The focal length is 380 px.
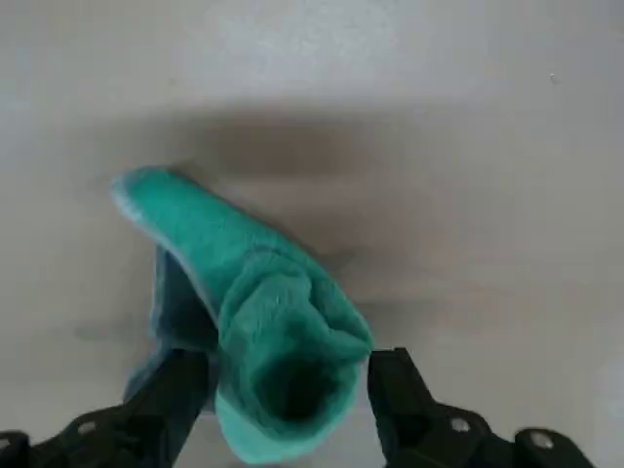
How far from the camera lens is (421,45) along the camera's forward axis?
151 millimetres

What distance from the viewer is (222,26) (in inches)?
5.78

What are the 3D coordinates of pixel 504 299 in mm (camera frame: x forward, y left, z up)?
(195, -98, -32)

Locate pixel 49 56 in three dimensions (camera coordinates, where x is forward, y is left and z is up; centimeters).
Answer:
(14.9, 10.6, 7.2)

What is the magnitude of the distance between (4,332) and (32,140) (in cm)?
10.5

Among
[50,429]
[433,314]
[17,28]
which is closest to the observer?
[17,28]

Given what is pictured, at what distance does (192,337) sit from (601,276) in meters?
0.206

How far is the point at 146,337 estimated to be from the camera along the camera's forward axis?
19.6cm

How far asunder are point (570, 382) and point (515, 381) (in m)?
0.033

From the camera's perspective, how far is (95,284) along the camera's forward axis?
18.5 centimetres

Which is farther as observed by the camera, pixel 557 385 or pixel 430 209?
pixel 557 385

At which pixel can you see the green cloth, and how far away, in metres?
(258, 322), 0.128 metres

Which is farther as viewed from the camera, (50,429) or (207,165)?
(50,429)

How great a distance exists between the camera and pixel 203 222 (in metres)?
0.153

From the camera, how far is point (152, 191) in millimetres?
155

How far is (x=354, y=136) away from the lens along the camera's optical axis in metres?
0.163

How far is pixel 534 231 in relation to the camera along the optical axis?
18.2cm

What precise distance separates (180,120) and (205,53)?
0.029 meters
